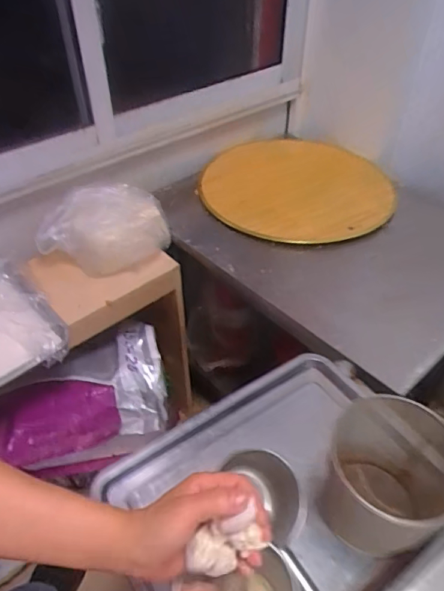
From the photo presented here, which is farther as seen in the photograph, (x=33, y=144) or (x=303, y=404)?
(x=33, y=144)

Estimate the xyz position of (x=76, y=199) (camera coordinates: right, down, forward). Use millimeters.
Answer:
(-321, -213, 1031)

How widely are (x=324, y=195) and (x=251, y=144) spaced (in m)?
0.338

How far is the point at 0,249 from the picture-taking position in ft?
3.329

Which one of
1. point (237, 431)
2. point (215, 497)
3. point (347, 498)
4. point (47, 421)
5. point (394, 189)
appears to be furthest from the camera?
point (394, 189)

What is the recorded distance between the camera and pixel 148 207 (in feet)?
3.608

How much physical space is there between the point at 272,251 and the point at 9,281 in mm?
571

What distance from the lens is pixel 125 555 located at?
0.394 meters

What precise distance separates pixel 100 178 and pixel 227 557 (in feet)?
2.944

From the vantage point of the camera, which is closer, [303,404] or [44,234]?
[303,404]

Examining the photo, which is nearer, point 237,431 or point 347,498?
point 347,498

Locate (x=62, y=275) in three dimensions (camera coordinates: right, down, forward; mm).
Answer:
(-354, -44, 1034)

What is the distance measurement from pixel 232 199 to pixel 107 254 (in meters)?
0.413

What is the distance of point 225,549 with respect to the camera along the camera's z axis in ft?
1.366

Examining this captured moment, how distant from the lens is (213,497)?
39.3cm

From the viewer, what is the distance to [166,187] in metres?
1.282

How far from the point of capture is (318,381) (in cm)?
80.1

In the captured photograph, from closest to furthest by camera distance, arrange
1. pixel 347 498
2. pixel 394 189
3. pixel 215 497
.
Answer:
pixel 215 497, pixel 347 498, pixel 394 189

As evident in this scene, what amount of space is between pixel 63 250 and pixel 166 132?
413 mm

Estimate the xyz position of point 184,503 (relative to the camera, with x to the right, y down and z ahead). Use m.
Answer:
(-0.032, 0.178, 0.400)

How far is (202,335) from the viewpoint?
4.447ft

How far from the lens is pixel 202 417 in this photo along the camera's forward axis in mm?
720

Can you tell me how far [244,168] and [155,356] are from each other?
0.546 meters
